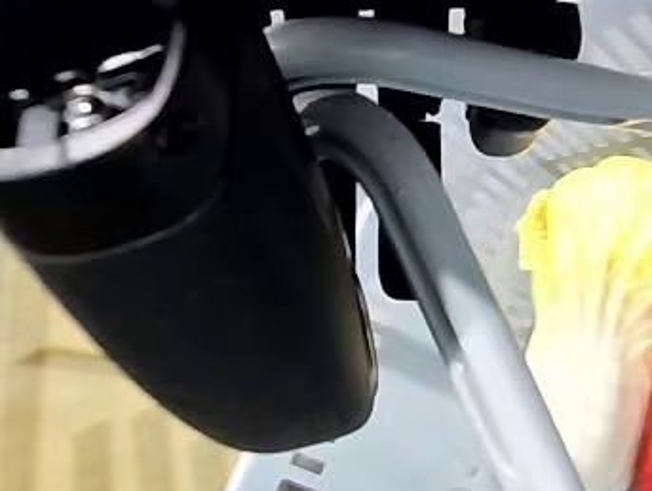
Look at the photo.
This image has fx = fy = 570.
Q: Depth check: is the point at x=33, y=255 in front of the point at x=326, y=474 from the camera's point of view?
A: yes
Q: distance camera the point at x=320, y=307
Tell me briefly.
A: Somewhere near 7.0 cm.
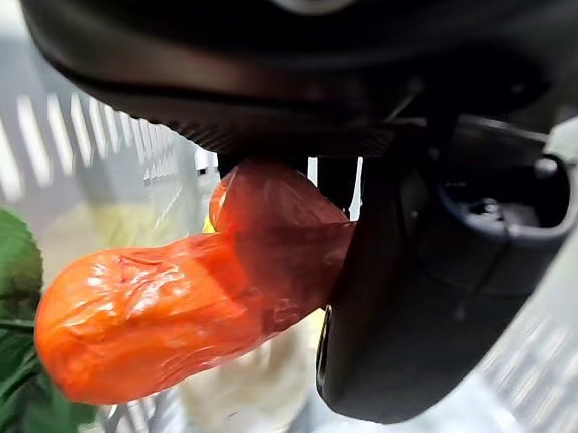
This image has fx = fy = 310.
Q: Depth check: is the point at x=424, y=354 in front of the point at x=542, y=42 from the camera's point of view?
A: no
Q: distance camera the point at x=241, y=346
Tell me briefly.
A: Somewhere near 7.4 cm.
